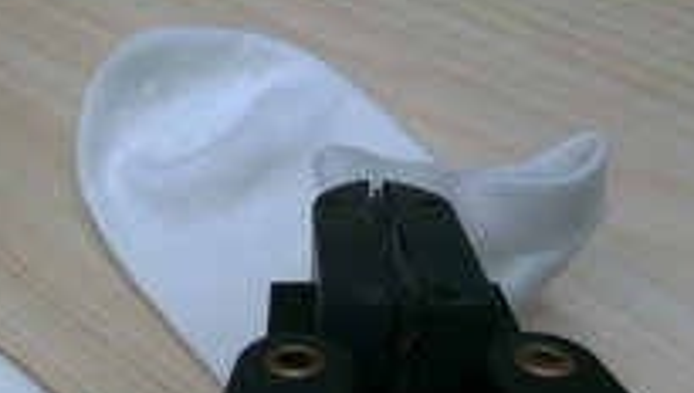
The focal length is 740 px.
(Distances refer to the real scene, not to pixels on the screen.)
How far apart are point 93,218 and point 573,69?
0.14 metres

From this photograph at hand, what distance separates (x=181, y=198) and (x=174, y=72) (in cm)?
4.0

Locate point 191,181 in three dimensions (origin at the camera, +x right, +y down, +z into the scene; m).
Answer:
(-0.042, -0.004, 0.197)

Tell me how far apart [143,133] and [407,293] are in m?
0.14

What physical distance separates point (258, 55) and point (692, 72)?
0.413 ft

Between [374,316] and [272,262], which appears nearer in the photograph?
[374,316]

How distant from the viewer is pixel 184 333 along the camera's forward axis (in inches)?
7.01

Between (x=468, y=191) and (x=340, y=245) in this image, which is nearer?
(x=340, y=245)

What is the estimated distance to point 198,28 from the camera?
0.706 ft

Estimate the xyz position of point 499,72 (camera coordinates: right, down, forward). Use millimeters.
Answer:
(45, -36, 220)

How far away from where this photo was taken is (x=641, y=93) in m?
0.21

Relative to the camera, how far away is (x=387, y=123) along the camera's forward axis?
8.10 inches

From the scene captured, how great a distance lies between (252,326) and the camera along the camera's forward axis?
178mm

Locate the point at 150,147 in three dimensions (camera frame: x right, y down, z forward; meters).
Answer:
(-0.055, -0.014, 0.202)

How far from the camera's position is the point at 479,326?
7.3 centimetres

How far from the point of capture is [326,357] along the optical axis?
2.69 inches

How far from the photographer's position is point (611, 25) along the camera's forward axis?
0.23 metres

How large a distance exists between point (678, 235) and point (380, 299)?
0.14 metres

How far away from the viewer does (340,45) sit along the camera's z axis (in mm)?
227

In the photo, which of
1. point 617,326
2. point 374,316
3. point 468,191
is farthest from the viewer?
point 617,326

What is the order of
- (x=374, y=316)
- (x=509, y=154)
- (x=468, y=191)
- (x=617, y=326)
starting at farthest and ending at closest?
1. (x=509, y=154)
2. (x=617, y=326)
3. (x=468, y=191)
4. (x=374, y=316)

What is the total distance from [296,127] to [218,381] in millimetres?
71

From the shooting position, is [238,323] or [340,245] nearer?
[340,245]
